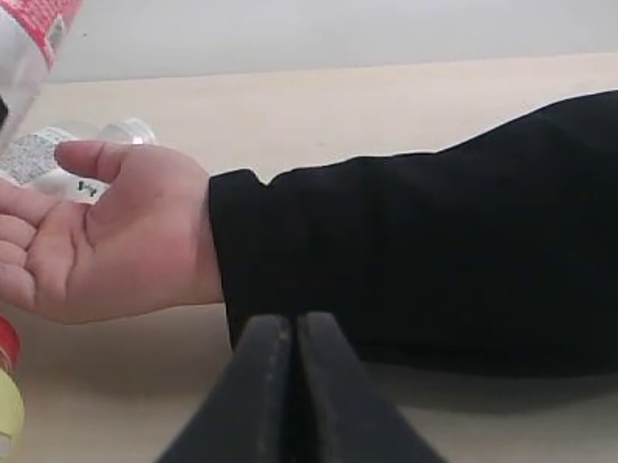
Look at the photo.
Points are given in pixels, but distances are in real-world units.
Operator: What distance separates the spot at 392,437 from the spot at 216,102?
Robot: Looks like 58cm.
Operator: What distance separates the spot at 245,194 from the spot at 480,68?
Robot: Looks like 44cm.
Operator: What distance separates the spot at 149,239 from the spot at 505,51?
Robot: Looks like 49cm.
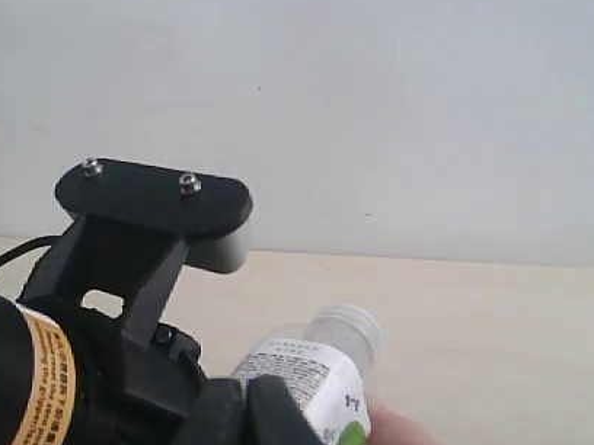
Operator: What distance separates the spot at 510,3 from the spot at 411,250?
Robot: Looks like 23cm.
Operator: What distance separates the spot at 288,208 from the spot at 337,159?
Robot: Looks like 7cm.
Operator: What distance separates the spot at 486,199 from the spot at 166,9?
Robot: Looks like 33cm.
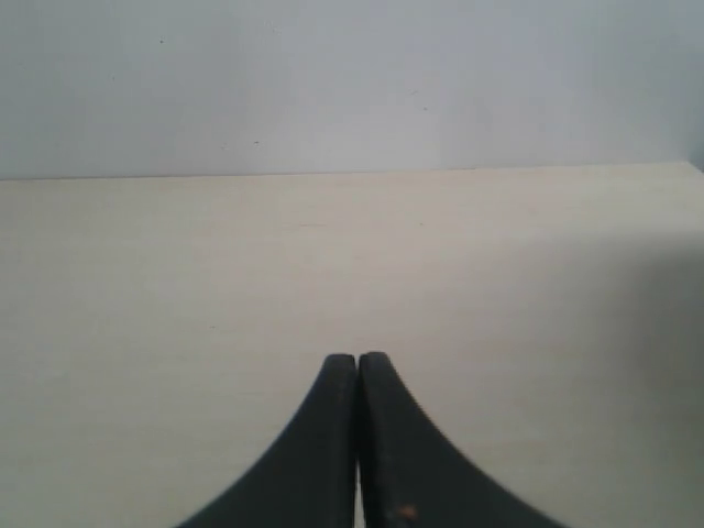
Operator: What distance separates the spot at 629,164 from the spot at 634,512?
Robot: Looks like 51cm.
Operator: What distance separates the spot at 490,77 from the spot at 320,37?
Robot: Looks like 20cm.
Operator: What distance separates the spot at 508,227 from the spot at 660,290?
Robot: Looks like 15cm.
